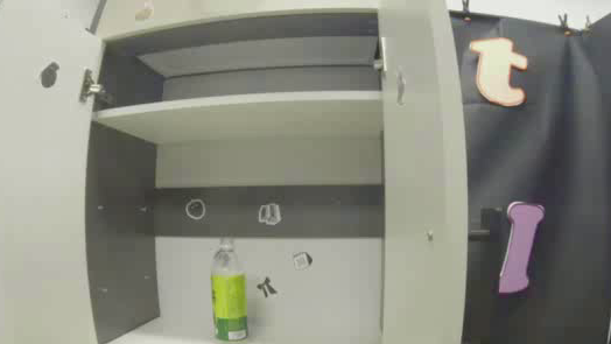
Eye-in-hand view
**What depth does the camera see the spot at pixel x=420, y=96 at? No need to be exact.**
0.29m.

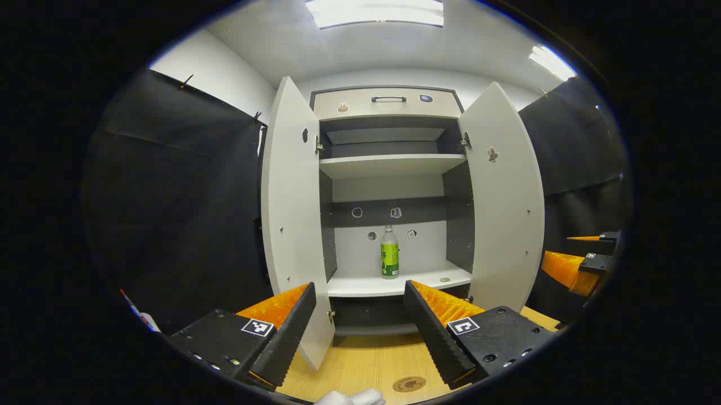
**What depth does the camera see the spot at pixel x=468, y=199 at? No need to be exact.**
0.51m.

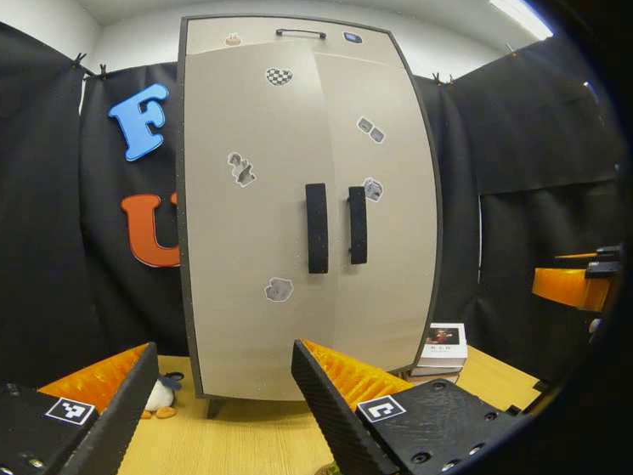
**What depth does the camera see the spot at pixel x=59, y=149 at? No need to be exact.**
0.61m.

